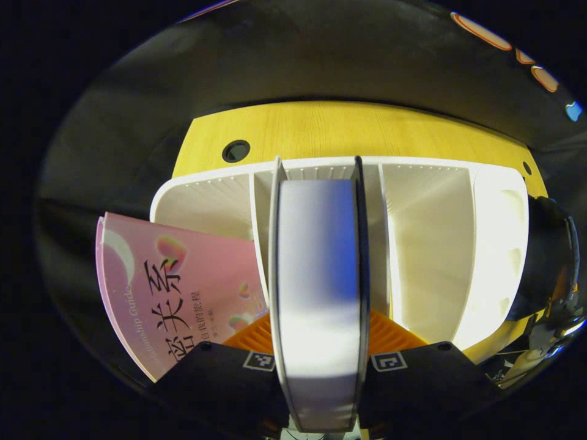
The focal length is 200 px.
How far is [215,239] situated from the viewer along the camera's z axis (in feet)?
0.48

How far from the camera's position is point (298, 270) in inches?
2.79

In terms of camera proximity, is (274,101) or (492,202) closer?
(492,202)

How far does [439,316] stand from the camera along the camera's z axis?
0.520 ft

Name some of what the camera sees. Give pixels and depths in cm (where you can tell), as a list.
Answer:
- white bookshelf [435,244]
- white book [317,293]
- pink book [177,293]: 10.4 cm

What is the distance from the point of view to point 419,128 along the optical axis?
30.4cm

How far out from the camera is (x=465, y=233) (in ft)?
0.41

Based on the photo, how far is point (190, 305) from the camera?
11.2 centimetres

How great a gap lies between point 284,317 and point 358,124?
373 millimetres

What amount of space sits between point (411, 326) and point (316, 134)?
41.2 centimetres

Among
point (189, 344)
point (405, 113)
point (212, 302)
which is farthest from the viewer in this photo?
point (405, 113)

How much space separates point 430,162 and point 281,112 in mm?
312

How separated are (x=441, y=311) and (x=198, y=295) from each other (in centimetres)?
25.2

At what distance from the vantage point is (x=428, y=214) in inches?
7.63

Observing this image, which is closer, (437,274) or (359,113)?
(437,274)

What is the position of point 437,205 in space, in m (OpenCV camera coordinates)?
(0.156, -0.019, 0.172)

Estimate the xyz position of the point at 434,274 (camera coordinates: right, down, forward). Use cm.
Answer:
(16.6, 7.5, 18.1)

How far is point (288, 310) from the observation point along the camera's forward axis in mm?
67
